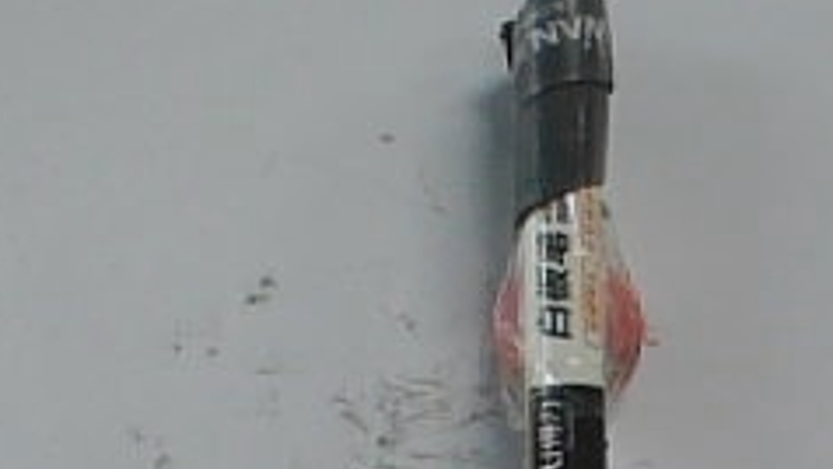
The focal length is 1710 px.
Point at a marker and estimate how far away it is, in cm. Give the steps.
Location: (568, 313)
Endpoints: (498, 304), (638, 304)
Apparent span = 638 - 498 = 140 px
True span: about 2.8 cm
Depth = focal length * true span / apparent span = 1710 * 2.8 / 140 = 34.2 cm
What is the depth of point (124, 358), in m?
0.352
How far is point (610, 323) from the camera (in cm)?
33.0
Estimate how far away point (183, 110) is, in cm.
36.4
